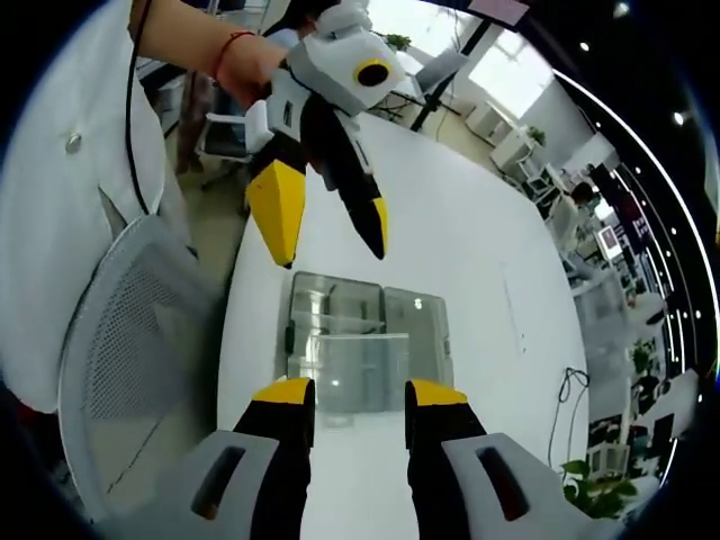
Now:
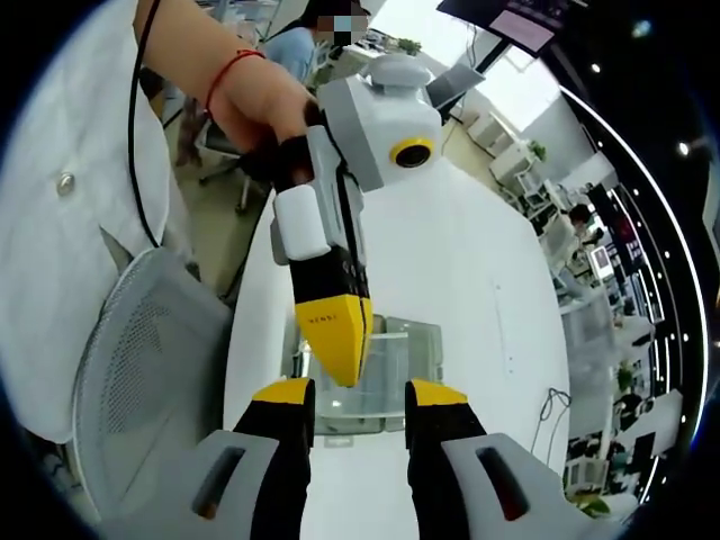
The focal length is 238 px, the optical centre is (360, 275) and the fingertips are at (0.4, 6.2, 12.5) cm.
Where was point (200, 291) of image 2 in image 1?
[194, 266]
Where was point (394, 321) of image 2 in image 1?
[392, 290]
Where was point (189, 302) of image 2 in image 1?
[182, 274]
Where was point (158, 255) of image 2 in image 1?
[150, 221]
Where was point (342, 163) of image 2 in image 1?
[315, 95]
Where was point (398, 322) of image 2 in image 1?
[397, 291]
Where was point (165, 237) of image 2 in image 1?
[161, 214]
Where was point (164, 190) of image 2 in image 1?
[160, 169]
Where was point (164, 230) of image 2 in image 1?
[159, 206]
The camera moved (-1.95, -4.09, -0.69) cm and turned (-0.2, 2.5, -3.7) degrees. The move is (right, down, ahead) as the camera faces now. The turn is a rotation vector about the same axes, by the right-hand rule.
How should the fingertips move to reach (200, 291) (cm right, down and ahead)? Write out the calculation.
Match in image 1: (194, 266)
Lens distortion: too large to triangulate
Depth by eye: about 20.5 cm
Right of the camera: about -16.5 cm
Down from the camera: about 1.7 cm
From the fingertips = (right, down, depth) - fingertips = (-16.5, 1.7, 20.5) - (0.4, 6.2, 12.5) = (-16.9, -4.5, 8.0) cm
Is that point where the fingertips would close? no
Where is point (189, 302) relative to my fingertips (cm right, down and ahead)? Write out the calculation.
Match in image 1: (182, 274)
Lens distortion: too large to triangulate
Depth by eye: about 19.1 cm
Right of the camera: about -17.0 cm
Down from the camera: about 2.7 cm
From the fingertips = (right, down, depth) - fingertips = (-17.0, 2.7, 19.1) - (0.4, 6.2, 12.5) = (-17.4, -3.5, 6.6) cm
Is that point where the fingertips would close? no
